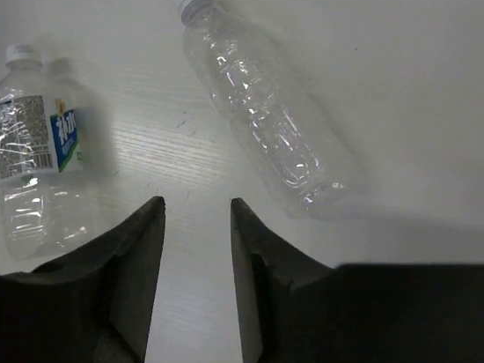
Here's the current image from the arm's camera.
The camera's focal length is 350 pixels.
- forward reach from the fingertips to the bottle located at (31, 116): 14 centimetres
- hand lateral shift for the bottle located at (31, 116): left: 15 centimetres
- TCP approach offset of the blue label: 14 centimetres
- the blue label sideways correction: left: 13 centimetres
